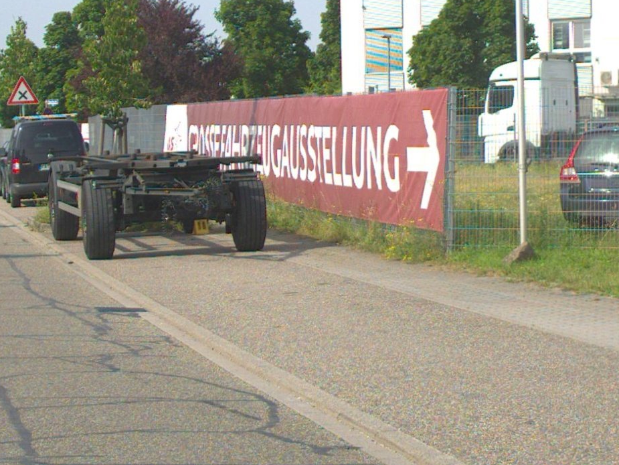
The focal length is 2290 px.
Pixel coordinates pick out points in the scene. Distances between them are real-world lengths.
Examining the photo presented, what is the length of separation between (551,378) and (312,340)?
3.85 m

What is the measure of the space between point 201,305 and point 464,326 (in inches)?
175

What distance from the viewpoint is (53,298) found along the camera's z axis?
78.8ft

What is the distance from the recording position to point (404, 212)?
30.2 meters

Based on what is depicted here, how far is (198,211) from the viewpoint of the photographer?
31.0 m

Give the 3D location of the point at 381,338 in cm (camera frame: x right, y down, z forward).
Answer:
(57, 84, 1824)

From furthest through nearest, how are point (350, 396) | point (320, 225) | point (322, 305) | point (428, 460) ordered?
point (320, 225)
point (322, 305)
point (350, 396)
point (428, 460)

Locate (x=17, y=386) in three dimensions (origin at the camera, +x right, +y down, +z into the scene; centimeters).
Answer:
(-197, 103, 1549)

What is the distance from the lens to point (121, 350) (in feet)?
59.8

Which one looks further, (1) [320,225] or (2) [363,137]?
(1) [320,225]

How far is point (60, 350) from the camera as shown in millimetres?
18227

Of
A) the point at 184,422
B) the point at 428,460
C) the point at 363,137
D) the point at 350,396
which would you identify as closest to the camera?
the point at 428,460

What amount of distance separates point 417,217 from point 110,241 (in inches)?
166

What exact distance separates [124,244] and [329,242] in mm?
3147

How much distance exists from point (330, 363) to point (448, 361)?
915 millimetres

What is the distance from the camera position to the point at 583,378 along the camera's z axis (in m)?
14.7

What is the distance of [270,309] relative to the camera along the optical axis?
2167 cm

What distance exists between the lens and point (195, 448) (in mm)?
12288

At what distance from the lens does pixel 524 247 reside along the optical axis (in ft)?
86.3

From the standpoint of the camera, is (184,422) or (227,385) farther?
(227,385)

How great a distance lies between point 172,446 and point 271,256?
1727 cm

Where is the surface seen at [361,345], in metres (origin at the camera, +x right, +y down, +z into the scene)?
(0.40, 0.87, 17.83)

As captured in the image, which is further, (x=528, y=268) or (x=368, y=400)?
(x=528, y=268)
